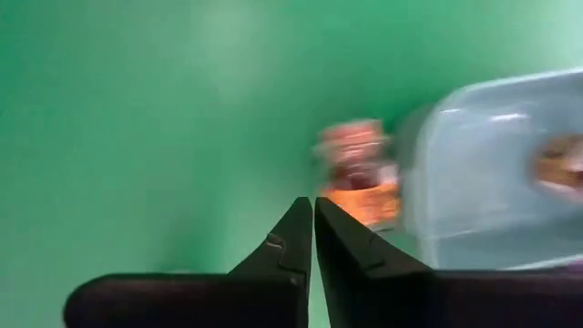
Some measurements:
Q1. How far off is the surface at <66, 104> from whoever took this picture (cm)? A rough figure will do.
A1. Somewhere near 17 cm.

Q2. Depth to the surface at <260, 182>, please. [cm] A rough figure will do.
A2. 19 cm.

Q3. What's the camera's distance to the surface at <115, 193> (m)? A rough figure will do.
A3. Around 0.18 m.

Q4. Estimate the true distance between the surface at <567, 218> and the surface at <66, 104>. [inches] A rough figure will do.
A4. Straight line: 12 in.

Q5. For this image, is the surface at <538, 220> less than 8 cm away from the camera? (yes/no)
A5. no

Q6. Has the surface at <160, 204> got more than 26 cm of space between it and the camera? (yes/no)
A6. no

